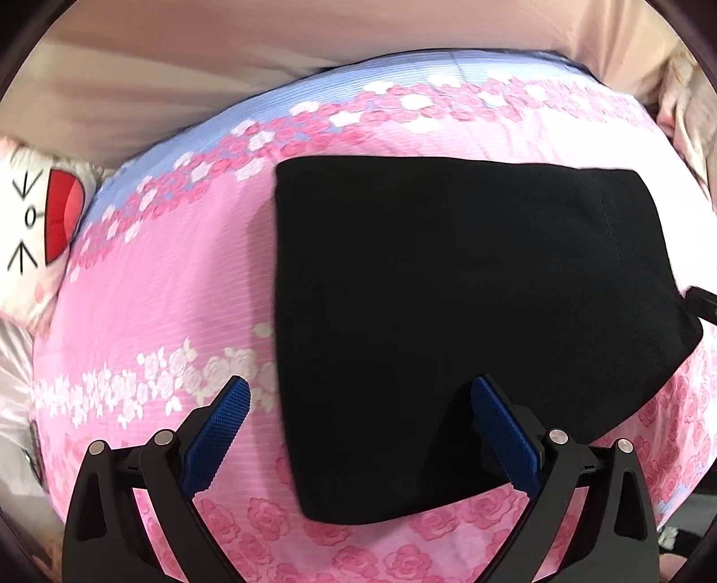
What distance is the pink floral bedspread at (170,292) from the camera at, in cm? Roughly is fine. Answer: 22 centimeters
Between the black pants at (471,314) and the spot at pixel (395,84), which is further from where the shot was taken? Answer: the spot at pixel (395,84)
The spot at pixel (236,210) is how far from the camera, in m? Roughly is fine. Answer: 0.24 meters
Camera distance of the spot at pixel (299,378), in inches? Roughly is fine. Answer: 5 inches
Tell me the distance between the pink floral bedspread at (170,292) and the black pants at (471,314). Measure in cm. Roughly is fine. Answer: 25 centimeters
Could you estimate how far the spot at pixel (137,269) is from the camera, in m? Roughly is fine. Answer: 0.25 meters
